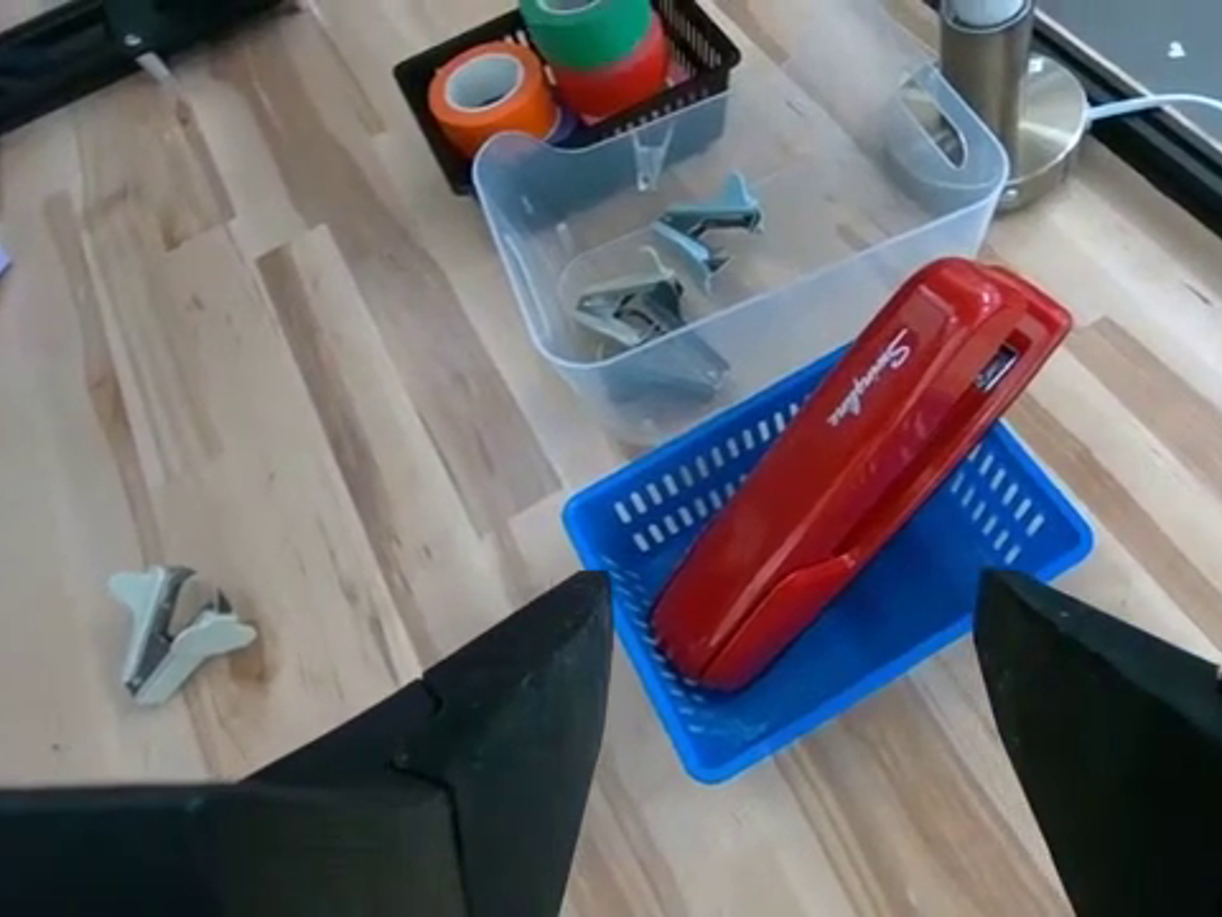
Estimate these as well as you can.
<question>Toward the blue basket at (999, 520), does the red stapler need to move up or down in the image?</question>
<answer>down</answer>
<question>In which horizontal direction must the blue basket at (999, 520) be translated to be centred in the frame?</question>
<answer>left</answer>
